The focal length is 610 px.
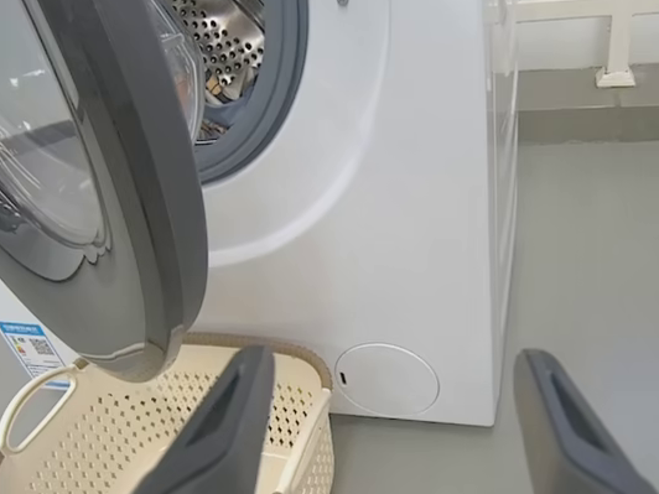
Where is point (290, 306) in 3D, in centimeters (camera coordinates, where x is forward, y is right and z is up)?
(57.9, -3.5, -5.7)

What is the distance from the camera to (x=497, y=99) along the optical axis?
476mm

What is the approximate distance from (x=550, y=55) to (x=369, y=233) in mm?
921

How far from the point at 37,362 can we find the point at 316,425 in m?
0.426

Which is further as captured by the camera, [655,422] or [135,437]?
[135,437]

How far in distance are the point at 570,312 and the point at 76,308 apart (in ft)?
1.896

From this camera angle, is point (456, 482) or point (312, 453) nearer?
point (312, 453)

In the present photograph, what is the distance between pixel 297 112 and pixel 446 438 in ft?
1.191

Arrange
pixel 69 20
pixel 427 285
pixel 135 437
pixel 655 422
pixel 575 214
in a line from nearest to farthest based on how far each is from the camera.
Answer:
pixel 69 20 < pixel 427 285 < pixel 655 422 < pixel 135 437 < pixel 575 214

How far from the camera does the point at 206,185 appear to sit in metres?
0.553

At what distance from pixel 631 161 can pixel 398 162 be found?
0.796 m

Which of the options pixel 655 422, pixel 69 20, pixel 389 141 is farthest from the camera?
pixel 655 422

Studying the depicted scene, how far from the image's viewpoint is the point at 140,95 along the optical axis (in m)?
0.254

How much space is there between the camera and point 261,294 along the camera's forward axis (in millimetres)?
580

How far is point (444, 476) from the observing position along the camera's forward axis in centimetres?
58.3

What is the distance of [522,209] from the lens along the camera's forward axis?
0.985 meters

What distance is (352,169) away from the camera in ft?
1.574

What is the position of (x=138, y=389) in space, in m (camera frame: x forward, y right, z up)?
(0.659, -0.201, -0.152)

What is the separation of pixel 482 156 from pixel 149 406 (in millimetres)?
452

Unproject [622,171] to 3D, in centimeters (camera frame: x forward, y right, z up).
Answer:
(104.8, 52.0, 13.4)

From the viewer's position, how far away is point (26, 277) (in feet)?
1.648

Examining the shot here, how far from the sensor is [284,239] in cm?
53.8

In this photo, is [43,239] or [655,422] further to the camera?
[655,422]
